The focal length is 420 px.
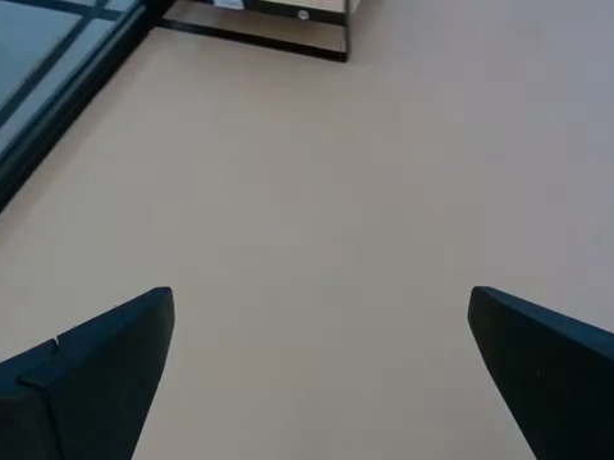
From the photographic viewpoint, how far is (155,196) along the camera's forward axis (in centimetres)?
31.2

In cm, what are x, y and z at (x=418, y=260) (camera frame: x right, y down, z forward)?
(7.2, 2.0, 27.4)

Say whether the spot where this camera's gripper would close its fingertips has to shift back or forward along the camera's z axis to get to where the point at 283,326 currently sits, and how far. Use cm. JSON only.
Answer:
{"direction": "forward", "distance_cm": 15.1}

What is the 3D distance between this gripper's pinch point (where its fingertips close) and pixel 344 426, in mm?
154

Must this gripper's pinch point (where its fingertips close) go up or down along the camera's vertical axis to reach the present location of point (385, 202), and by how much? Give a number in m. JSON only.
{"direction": "up", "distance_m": 0.039}

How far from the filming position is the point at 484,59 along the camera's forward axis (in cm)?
35.0

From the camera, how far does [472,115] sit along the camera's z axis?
1.064 ft

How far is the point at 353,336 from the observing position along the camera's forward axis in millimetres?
255

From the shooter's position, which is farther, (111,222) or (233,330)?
(111,222)

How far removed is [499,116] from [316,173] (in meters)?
0.15

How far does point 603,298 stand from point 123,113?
0.38 metres

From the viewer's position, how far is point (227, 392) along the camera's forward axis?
245 millimetres

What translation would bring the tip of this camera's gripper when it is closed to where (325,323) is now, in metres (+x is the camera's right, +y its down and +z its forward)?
(0.007, 0.038, 0.149)

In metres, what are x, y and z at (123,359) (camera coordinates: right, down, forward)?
(-0.036, 0.025, 0.078)

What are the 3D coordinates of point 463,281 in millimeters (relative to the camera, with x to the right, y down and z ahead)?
(98, 33, 265)

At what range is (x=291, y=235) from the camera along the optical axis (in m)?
0.29

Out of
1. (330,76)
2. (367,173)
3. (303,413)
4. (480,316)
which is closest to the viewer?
(480,316)

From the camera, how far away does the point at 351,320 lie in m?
0.26

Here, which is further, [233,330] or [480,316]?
[233,330]

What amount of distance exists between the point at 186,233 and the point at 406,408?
184 millimetres

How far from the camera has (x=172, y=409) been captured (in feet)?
0.80

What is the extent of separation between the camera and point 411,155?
0.31 meters

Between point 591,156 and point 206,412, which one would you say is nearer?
point 206,412

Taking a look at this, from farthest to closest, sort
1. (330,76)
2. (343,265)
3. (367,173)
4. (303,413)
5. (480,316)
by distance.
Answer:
1. (330,76)
2. (367,173)
3. (343,265)
4. (303,413)
5. (480,316)

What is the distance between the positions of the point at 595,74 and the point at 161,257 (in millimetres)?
359

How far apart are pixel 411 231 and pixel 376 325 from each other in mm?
69

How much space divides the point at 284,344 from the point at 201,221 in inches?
4.28
